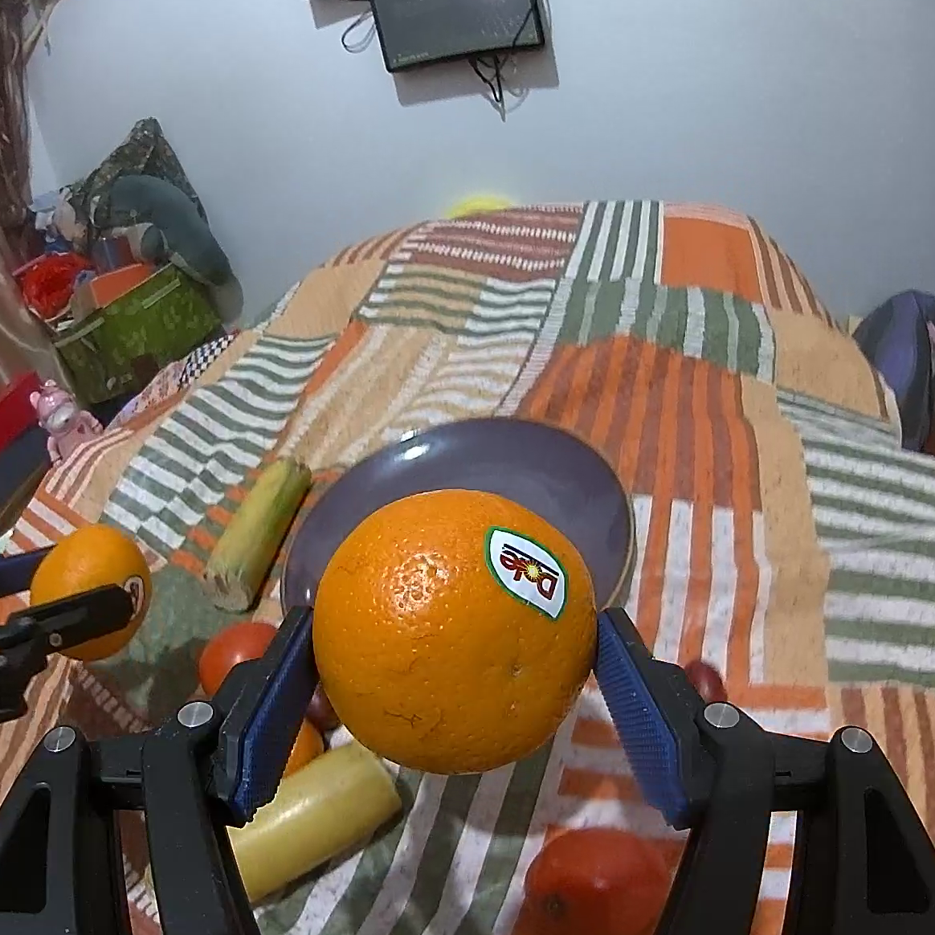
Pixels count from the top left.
gripper aperture needed for the big orange seen at 457,620?
To grasp the big orange seen at 457,620, the gripper must open about 6 centimetres.

Please compare the big orange seen at 457,620 and the striped blanket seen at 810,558 and say which is nearer to the camera.
Checking the big orange seen at 457,620 against the striped blanket, the one with less depth is the big orange.

